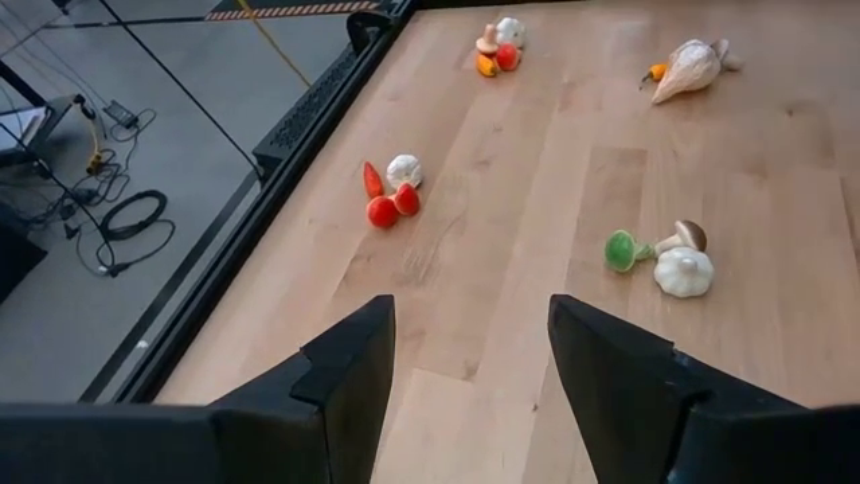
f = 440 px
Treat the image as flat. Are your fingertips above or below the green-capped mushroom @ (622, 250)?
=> In the image, the fingertips are below the green-capped mushroom @ (622, 250).
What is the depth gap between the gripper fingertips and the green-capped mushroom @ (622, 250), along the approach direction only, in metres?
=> Around 0.206 metres to go.
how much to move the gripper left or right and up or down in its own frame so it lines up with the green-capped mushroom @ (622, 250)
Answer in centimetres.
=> It's 13.0 centimetres right and 5.8 centimetres down.
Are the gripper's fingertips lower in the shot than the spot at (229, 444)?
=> No.
